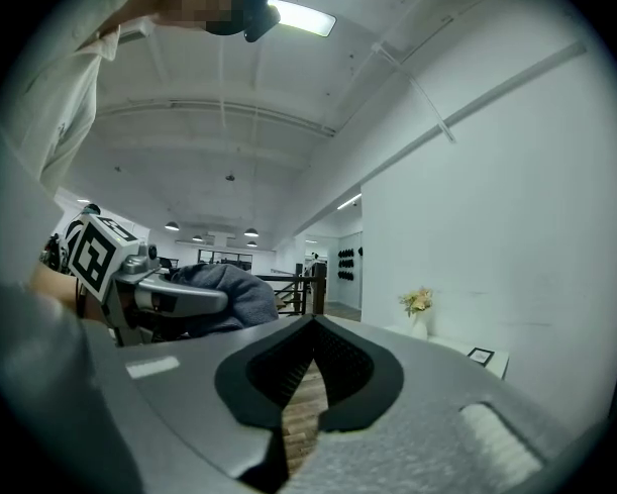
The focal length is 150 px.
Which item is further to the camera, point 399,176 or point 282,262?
point 282,262

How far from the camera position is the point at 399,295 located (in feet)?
3.338

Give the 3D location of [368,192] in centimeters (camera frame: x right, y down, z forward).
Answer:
(61.9, -56.8, 146.5)

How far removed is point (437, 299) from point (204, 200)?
6241mm

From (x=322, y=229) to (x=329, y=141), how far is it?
3056mm

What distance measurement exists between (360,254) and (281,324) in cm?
438.9

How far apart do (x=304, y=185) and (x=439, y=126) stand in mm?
2990

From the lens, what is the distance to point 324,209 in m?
2.442

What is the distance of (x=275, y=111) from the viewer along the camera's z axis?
1.746 metres

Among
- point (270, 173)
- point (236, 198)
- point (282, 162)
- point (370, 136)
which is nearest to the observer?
point (370, 136)

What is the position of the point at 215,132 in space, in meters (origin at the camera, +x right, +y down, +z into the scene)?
(-1.805, -2.160, 2.245)

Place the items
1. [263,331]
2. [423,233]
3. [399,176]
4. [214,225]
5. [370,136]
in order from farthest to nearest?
[214,225]
[370,136]
[399,176]
[423,233]
[263,331]

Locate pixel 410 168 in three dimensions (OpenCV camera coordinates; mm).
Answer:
(795, -614, 966)

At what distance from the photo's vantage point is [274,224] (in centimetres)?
546.0

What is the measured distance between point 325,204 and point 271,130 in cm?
171.0

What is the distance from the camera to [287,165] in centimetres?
309.5

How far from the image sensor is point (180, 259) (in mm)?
5185

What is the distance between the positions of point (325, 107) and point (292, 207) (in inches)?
113.54

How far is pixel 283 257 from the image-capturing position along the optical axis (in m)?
5.100

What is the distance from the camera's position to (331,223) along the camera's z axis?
16.591 ft

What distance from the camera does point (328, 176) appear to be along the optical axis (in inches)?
88.72

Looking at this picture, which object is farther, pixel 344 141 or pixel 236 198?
pixel 236 198

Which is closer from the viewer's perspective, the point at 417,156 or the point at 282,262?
the point at 417,156
